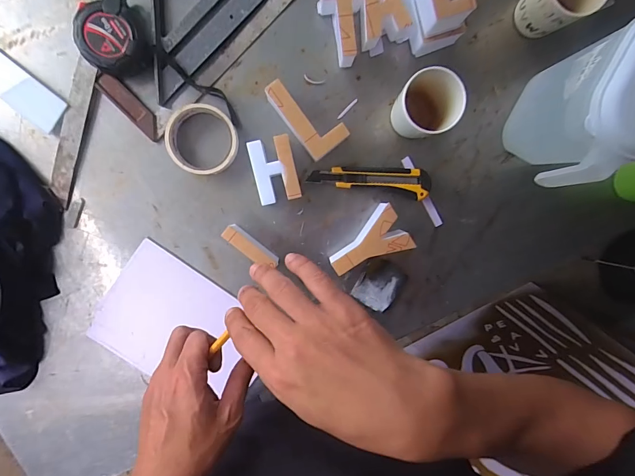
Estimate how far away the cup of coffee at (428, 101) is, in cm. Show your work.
Edges: (392, 107), (466, 106)
Physical size parallel to the image plane ≈ 9.4 cm
Apparent size = √((466 - 392)² + (107 - 106)²) = 74 px
Focal length ≈ 360 px
Depth = focal length · physical size / apparent size = 360 · 9.4 / 74 = 45.7 cm
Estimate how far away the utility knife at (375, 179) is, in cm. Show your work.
Edges: (312, 171), (430, 190)
Physical size parallel to the image plane ≈ 16.5 cm
Apparent size = √((430 - 312)² + (190 - 171)²) = 120 px
Depth = focal length · physical size / apparent size = 360 · 16.5 / 120 = 49.5 cm
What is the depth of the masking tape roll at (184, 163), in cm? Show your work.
Edges: (163, 138), (238, 138)
Physical size parallel to the image plane ≈ 10.0 cm
Apparent size = 238 - 163 = 75 px
Depth = focal length · physical size / apparent size = 360 · 10.0 / 75 = 48.0 cm
